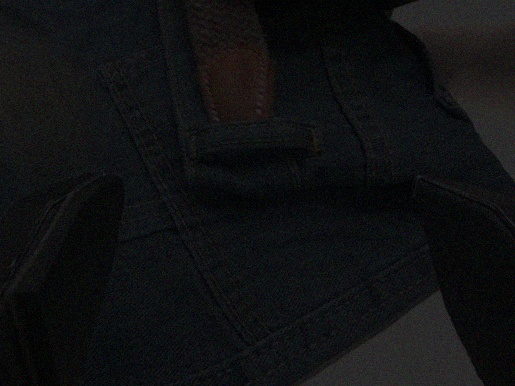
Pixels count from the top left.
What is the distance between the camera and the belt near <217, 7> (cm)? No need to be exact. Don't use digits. twenty centimetres
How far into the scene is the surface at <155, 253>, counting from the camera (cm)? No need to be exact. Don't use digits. seventeen centimetres
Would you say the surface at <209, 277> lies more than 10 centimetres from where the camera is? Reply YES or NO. YES
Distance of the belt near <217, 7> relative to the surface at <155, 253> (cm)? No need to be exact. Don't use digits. twelve centimetres
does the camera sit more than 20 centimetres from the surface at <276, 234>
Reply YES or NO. NO
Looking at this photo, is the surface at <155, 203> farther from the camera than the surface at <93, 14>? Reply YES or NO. NO
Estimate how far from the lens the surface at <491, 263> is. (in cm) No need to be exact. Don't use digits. seven centimetres
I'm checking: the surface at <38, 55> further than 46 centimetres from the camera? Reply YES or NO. NO
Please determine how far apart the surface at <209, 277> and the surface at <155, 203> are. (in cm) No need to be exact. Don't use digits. four centimetres
